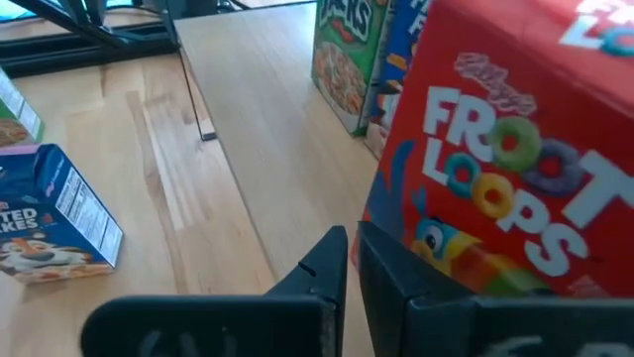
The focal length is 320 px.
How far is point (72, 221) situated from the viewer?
0.765ft

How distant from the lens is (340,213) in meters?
0.173

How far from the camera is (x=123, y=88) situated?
0.456 metres

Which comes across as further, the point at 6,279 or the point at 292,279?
the point at 6,279

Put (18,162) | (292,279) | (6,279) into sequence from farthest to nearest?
1. (6,279)
2. (18,162)
3. (292,279)

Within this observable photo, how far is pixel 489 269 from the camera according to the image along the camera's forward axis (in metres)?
0.077

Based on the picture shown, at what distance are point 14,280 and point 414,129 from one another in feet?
1.191

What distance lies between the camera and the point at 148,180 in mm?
356

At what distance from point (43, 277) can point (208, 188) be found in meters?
0.157

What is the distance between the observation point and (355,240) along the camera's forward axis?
0.321 feet

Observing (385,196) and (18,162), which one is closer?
(385,196)

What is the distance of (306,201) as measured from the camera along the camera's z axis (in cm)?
17.6

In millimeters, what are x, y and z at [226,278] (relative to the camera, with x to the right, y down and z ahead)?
(-88, 90, 293)

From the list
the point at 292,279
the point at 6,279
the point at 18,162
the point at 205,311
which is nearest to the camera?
the point at 205,311

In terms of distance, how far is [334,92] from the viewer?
0.711 ft

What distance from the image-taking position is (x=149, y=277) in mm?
288

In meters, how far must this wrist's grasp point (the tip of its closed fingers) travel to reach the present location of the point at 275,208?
0.072

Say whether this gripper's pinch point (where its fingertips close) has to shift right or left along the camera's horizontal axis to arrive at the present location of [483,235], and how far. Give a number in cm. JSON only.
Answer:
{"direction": "right", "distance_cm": 2.8}

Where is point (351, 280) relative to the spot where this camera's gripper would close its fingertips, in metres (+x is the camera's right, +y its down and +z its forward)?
(0.003, 0.028, 0.041)

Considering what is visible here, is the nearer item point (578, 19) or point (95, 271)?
point (578, 19)

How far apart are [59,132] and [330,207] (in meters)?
0.401

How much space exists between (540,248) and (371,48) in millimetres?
129

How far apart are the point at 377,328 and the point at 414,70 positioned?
0.064 m

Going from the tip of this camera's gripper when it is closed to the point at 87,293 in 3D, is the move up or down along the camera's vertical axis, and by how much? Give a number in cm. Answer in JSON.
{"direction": "down", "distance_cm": 7.9}

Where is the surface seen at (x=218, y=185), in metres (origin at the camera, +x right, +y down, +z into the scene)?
(-0.117, 0.007, 0.360)

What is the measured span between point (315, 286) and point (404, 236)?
0.168 ft

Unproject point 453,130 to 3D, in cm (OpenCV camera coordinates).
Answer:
(3.0, -1.1, 7.4)
